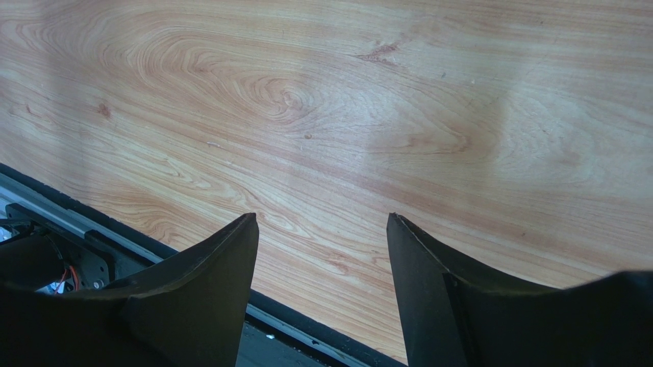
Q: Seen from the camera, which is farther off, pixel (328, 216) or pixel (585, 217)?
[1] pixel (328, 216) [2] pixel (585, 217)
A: [1]
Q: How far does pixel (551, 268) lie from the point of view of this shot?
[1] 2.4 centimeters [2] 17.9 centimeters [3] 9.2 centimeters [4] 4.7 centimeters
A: [2]
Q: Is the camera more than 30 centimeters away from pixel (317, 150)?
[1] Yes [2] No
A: [2]
